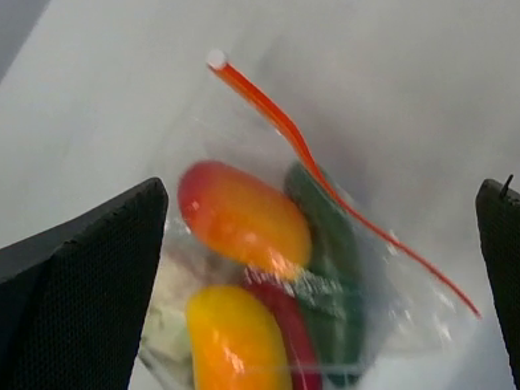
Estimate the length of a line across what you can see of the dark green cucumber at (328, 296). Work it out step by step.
Real size: about 13.9 cm
Endpoints: (317, 182), (336, 366)
Size in the image = sqrt((336 - 317)^2 + (366 - 182)^2) = 185 px
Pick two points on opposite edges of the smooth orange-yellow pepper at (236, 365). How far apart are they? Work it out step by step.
Real size: about 6.3 cm
Endpoints: (193, 372), (285, 359)
Size in the image = sqrt((285 - 193)^2 + (372 - 359)^2) = 93 px
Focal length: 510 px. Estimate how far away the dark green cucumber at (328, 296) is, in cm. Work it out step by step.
Depth = focal length * real size / size in the image = 510 * 13.9 / 185 = 38.3 cm
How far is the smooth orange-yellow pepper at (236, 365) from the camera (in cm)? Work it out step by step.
Depth = focal length * real size / size in the image = 510 * 6.3 / 93 = 34.5 cm
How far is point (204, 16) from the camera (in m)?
0.496
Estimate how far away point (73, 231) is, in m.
0.098
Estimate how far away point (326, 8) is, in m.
0.454
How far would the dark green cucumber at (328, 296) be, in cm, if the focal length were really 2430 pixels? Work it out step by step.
Depth = focal length * real size / size in the image = 2430 * 13.9 / 185 = 182.6 cm
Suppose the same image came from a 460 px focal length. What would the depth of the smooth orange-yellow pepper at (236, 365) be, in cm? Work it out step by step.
Depth = focal length * real size / size in the image = 460 * 6.3 / 93 = 31.2 cm
